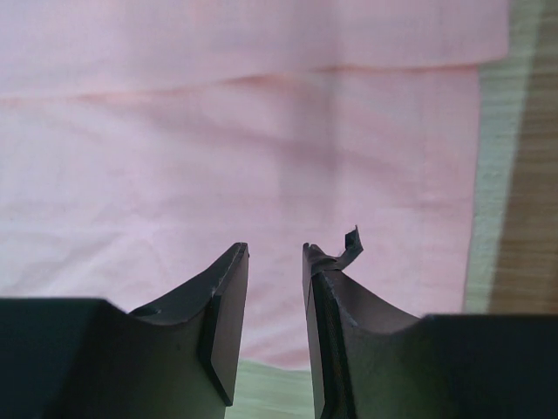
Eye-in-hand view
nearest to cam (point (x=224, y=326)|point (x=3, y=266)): Point (x=224, y=326).
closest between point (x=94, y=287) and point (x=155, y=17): Point (x=155, y=17).
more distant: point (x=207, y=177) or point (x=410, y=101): Point (x=207, y=177).
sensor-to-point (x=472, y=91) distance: 16 cm.
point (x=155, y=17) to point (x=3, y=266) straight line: 26 cm.
